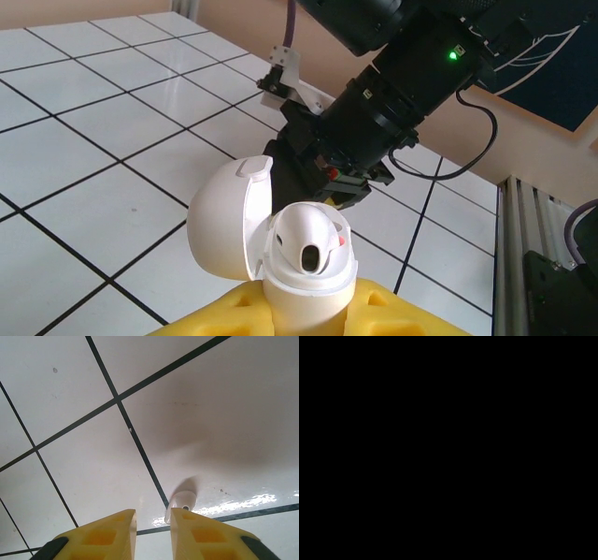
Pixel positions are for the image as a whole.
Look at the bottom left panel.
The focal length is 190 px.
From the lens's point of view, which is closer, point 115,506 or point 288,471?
point 288,471

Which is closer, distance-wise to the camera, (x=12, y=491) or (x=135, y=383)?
(x=135, y=383)

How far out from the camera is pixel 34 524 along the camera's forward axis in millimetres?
204

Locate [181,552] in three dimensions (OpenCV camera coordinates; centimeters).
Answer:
(1.1, 3.6, 6.5)

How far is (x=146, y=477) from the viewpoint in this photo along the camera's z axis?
13.2cm

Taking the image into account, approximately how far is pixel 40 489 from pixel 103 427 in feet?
0.344

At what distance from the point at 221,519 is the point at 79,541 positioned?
93 millimetres

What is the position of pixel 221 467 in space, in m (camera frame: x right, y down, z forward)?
(0.043, 0.011, 0.111)

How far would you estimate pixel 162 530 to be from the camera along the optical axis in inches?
5.54

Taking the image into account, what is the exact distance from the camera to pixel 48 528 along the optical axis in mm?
196

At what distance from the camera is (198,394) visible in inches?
4.10

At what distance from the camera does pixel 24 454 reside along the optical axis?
0.176 m

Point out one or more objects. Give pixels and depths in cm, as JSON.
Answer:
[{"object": "tile", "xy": [93, 466], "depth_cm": 14.8}]

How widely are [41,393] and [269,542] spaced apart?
19.3 cm

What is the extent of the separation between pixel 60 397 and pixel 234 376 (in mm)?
121

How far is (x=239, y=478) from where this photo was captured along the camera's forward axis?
10.9 cm

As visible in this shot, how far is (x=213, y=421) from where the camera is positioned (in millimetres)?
105

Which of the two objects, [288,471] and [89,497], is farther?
[89,497]
